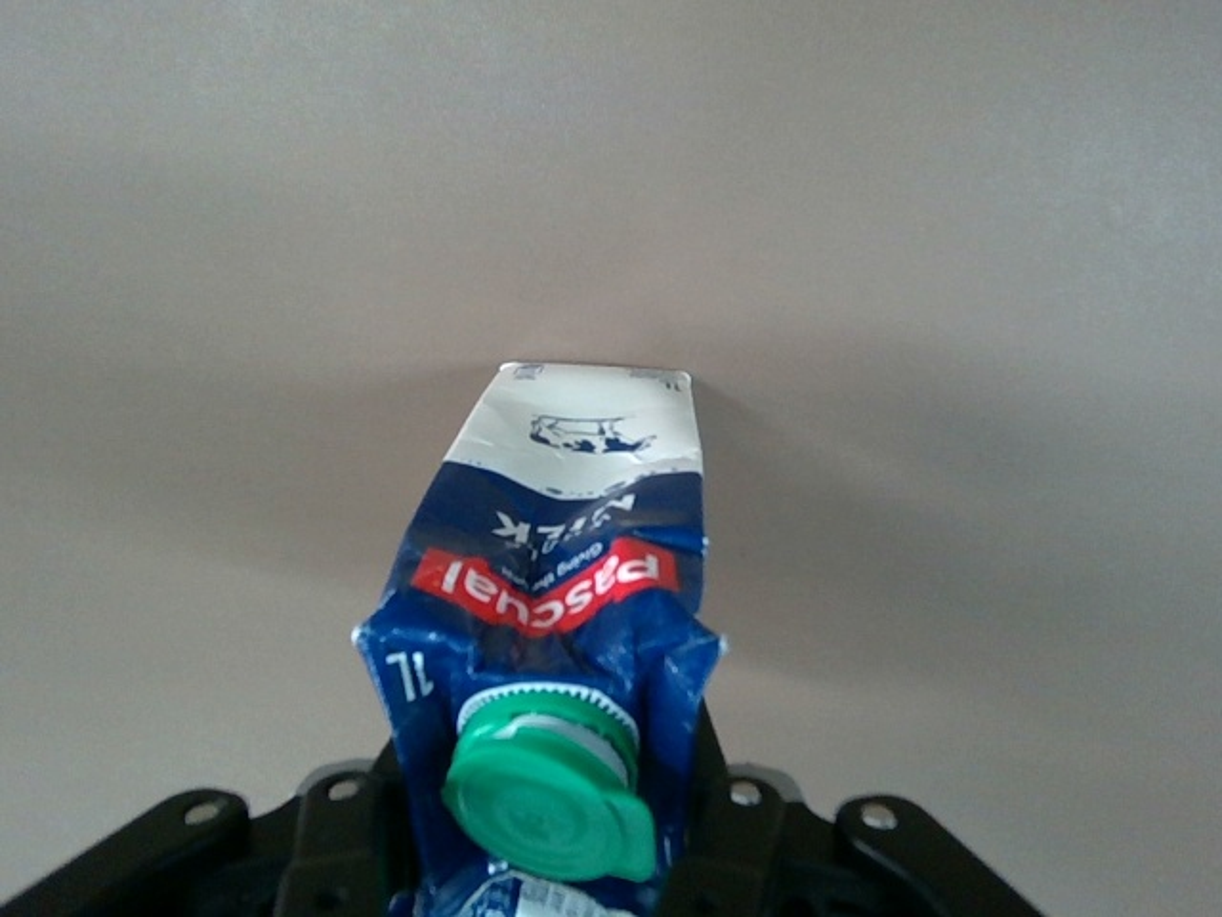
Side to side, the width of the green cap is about 3.0 centimeters.
